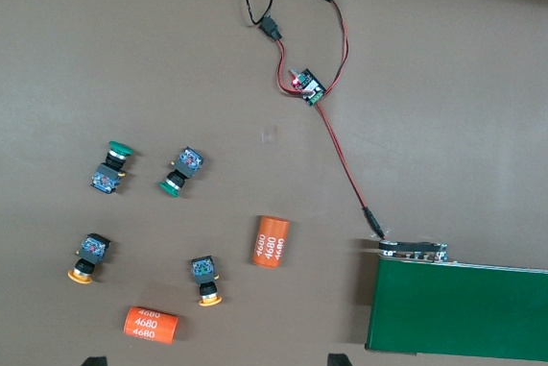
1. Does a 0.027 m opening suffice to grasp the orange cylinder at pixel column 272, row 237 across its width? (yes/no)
No
